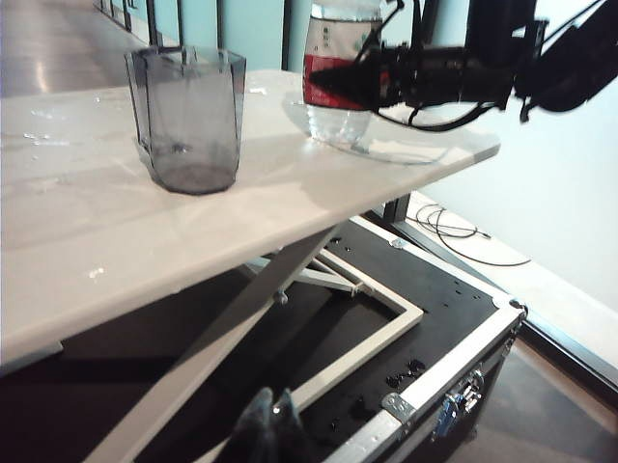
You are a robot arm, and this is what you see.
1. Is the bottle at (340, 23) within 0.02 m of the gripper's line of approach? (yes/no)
no
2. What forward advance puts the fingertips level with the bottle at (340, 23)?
0.408 m in the pointing direction.
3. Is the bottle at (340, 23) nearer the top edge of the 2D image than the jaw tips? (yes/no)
Yes.
